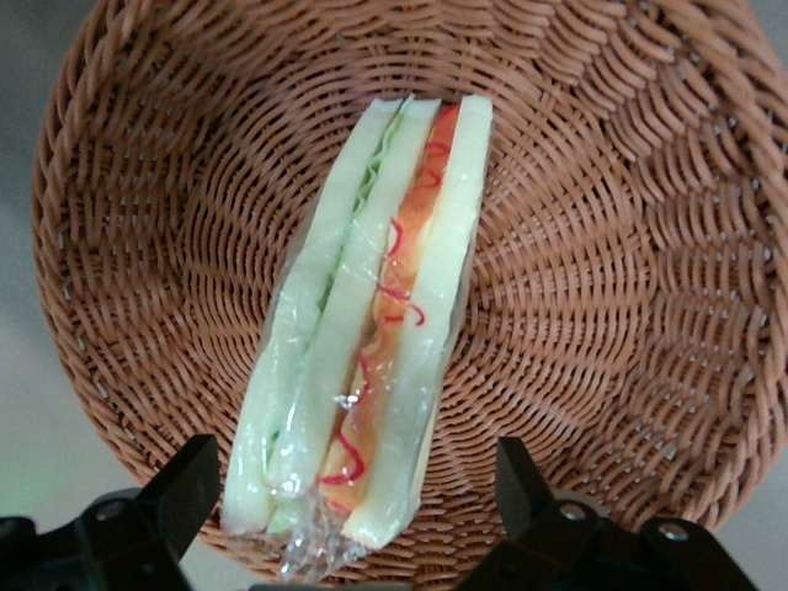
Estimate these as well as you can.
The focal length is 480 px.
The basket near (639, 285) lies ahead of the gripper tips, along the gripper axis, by 3.8 centimetres.
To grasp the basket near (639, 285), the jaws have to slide right.
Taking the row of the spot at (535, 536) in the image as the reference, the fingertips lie above it.
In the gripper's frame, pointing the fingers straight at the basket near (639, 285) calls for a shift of 11.0 centimetres right and 5.4 centimetres up.
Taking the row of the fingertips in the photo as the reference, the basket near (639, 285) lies above it.
